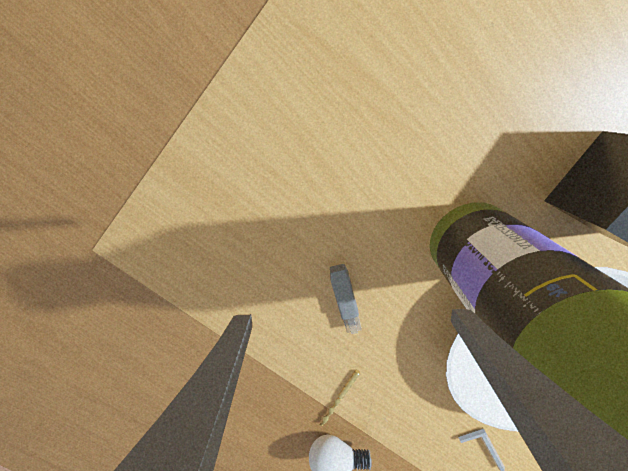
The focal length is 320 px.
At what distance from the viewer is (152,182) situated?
8.35 inches

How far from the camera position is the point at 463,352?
24.5 centimetres

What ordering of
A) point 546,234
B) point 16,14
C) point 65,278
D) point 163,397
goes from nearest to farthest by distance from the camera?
point 16,14 < point 546,234 < point 65,278 < point 163,397

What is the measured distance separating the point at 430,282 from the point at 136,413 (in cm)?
29.6

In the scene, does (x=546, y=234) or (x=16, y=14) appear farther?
(x=546, y=234)

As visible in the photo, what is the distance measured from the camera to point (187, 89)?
19.0 centimetres

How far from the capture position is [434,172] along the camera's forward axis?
20.5 centimetres

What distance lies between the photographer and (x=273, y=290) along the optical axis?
0.244m

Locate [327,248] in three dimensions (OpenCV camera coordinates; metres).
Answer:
(0.010, 0.009, 0.229)

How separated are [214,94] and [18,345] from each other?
275mm

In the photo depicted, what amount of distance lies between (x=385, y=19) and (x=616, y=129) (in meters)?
0.156

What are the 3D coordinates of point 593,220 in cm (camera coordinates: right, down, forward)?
(15.3, -0.8, 17.3)

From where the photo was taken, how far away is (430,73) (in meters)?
0.183

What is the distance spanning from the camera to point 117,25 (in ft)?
0.583

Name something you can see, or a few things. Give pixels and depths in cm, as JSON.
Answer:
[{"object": "hex key", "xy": [487, 443], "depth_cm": 30.0}, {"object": "plug", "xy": [345, 298], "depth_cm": 23.2}, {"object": "bottle", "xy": [545, 306], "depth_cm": 12.0}, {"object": "bulb", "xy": [336, 457], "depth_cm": 28.1}]

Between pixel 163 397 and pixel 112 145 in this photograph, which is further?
pixel 163 397

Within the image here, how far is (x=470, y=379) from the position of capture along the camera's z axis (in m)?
0.258
